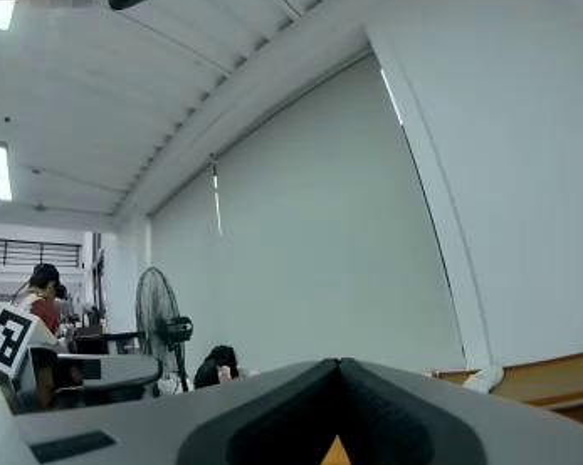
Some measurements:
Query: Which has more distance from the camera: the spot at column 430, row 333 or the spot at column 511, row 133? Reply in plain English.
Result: The spot at column 430, row 333 is deeper.
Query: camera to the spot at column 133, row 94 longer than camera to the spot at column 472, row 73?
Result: yes
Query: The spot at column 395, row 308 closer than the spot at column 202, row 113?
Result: yes
